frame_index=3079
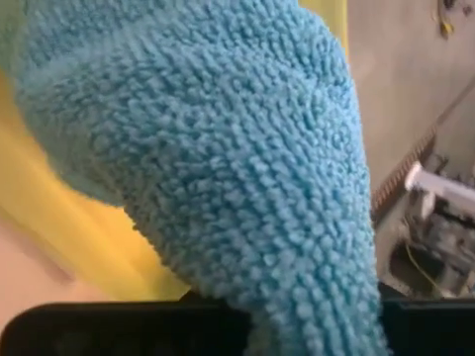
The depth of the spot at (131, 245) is 0.6 ft.
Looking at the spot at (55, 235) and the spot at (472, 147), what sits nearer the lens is the spot at (55, 235).
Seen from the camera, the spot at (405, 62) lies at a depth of 6.9 ft.
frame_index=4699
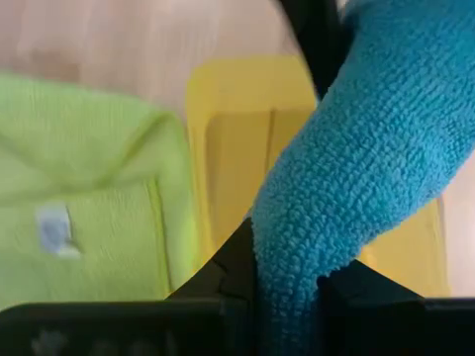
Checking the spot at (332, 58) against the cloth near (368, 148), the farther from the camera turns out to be the spot at (332, 58).
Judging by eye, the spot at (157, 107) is 0.7 ft from the camera.
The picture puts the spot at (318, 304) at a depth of 0.2 ft.
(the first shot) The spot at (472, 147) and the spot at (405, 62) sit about 9.5 ft from each other.
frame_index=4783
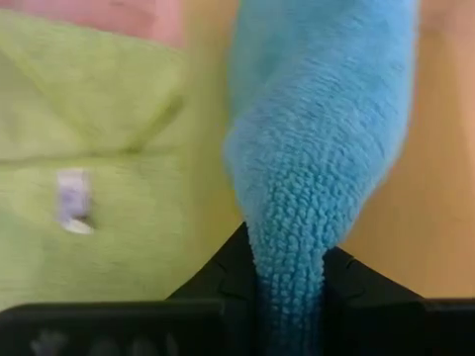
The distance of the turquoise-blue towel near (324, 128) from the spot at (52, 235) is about 0.5 ft.
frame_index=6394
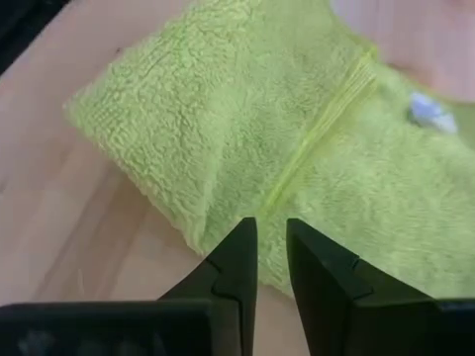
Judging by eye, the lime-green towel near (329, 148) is 0.5 ft from the camera.
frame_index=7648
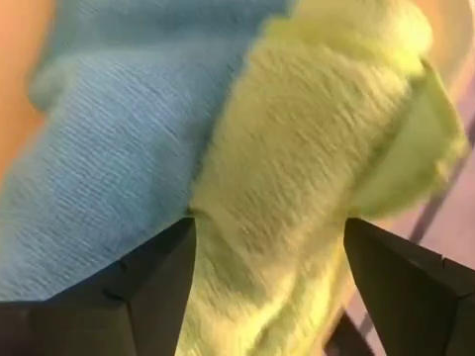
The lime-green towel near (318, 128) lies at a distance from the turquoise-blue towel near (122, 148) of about 0.2 ft.
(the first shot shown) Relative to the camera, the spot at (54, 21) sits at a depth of 0.3 ft.
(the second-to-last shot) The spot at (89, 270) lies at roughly 0.4 ft from the camera.
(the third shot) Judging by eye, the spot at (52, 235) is 0.5 ft from the camera.
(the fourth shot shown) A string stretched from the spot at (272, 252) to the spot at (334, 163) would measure 0.2 ft.
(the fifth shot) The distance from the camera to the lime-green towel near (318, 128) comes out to 0.3 ft.
